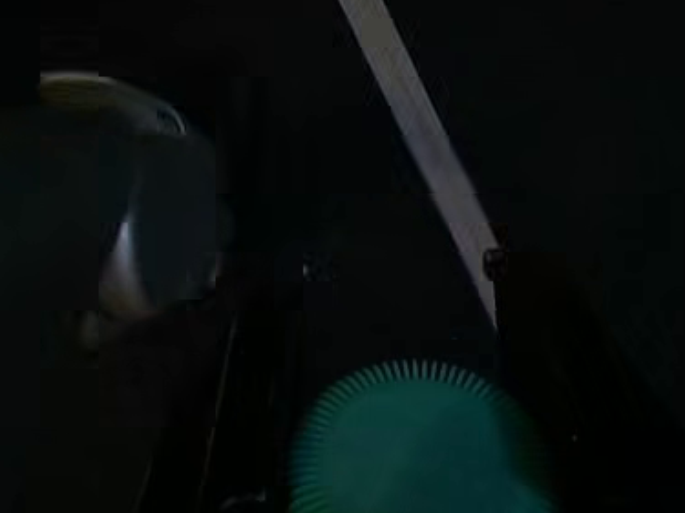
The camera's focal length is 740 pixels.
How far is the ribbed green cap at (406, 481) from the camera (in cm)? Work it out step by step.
Physical span ≈ 2.4 cm
Edge pixels: (291, 481), (548, 481)
Span in pixels = 548 - 291 = 257 px
Depth = focal length · physical span / span in pixels = 740 · 2.4 / 257 = 6.9 cm
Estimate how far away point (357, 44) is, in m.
0.591
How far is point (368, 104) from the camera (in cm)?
59.1
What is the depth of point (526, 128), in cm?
59.4
